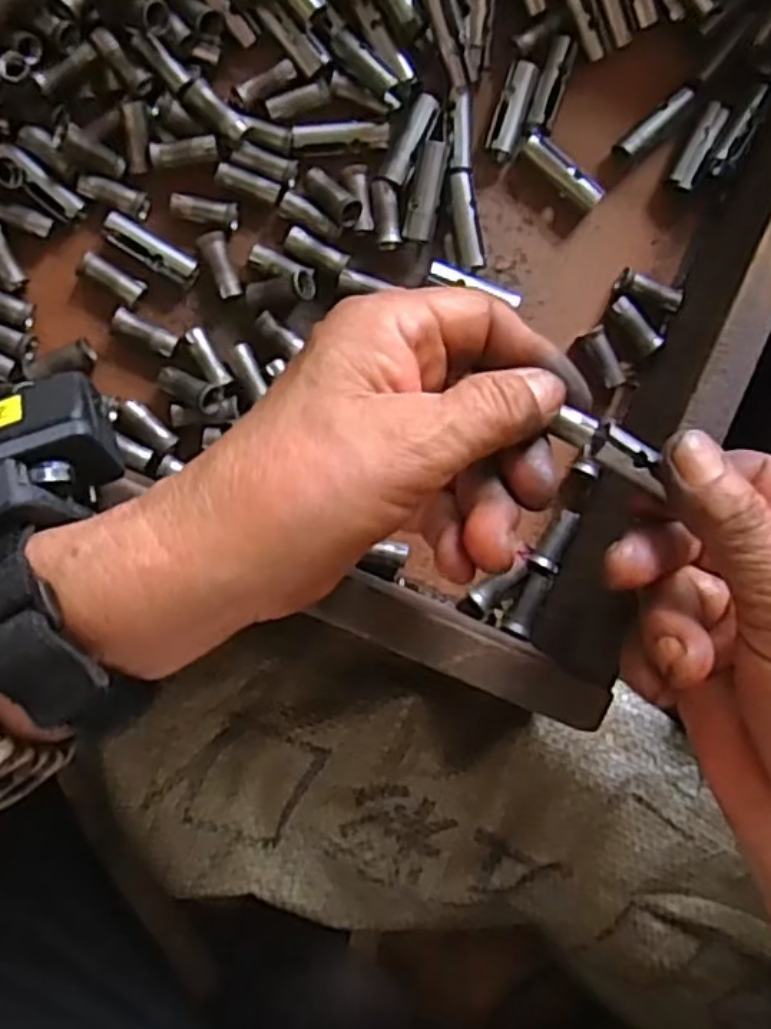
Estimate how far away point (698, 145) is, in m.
0.34
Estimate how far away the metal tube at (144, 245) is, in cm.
31.9
